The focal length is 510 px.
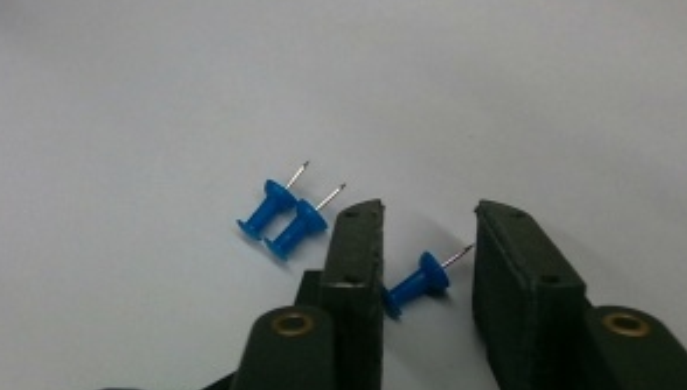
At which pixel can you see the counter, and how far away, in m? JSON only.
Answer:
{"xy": [653, 85], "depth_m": 0.132}

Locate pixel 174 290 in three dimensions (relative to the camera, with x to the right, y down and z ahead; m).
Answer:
(-0.037, 0.021, 0.114)

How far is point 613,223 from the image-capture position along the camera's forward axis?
0.11 meters

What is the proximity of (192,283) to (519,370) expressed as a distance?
0.242ft

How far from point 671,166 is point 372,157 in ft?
0.24

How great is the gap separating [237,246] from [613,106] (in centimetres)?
10.2

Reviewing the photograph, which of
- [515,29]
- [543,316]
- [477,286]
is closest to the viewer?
[543,316]

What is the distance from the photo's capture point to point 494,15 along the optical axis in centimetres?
15.1

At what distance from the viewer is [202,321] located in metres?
0.11

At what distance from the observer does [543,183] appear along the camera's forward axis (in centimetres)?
11.9

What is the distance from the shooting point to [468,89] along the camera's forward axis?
0.448 feet

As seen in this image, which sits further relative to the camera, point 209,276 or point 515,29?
point 515,29

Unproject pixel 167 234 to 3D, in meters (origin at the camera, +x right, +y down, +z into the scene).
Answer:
(-0.041, 0.009, 0.122)

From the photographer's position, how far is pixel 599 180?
118 mm

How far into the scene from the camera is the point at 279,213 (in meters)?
0.12

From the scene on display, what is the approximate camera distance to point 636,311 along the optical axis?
0.07 metres

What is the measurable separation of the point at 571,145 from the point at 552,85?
21mm
